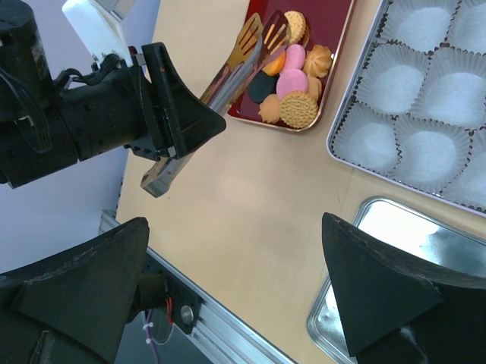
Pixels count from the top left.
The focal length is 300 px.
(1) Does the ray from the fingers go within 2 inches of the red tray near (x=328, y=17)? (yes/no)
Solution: no
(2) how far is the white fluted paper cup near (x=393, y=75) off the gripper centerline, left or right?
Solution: right 6.3 inches
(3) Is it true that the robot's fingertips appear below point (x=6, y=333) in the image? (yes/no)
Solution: no
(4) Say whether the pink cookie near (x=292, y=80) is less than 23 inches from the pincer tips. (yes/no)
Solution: yes
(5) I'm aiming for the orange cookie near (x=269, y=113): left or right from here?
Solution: right
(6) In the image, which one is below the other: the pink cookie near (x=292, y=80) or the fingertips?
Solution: the fingertips
